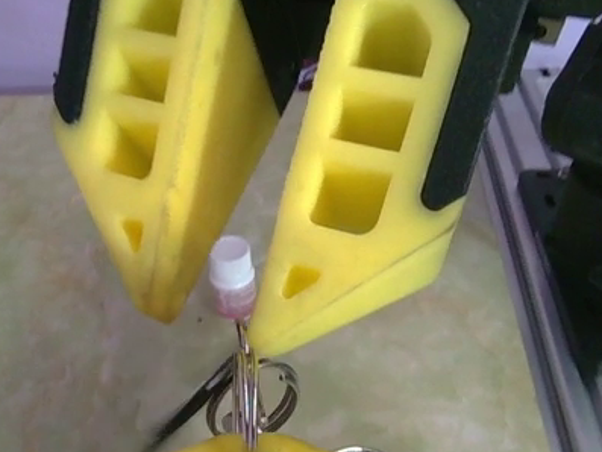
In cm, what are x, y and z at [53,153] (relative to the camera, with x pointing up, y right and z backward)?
(7.1, -24.2, -56.6)

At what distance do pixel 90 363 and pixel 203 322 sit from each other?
7.5cm

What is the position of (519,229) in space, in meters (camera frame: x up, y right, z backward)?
(-0.003, 0.158, -0.449)

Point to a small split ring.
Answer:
(253, 401)

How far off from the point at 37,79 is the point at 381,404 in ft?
2.044

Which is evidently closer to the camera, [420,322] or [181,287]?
[181,287]

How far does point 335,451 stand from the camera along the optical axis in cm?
30.6

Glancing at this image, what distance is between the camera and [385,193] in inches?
3.58

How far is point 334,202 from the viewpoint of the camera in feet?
0.317

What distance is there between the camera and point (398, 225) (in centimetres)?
8.7

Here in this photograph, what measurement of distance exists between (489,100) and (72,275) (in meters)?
0.392

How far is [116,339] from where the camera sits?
1.215ft

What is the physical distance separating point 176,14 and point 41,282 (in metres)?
0.362

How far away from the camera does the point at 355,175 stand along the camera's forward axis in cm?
9.0

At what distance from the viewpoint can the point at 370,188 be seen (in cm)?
9.1

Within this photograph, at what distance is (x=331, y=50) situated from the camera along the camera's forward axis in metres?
0.088

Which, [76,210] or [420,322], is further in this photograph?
[76,210]
